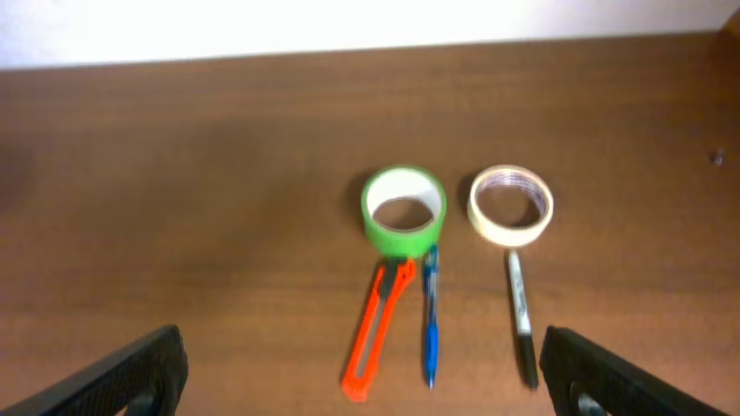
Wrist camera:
- How much more must the gripper move forward for its fingers to be level with the white tape at x=504, y=175?
- Around 13.9 inches
- how far is the white tape at x=504, y=175 off the gripper centerline, left or right?
- Right by 6.4 inches
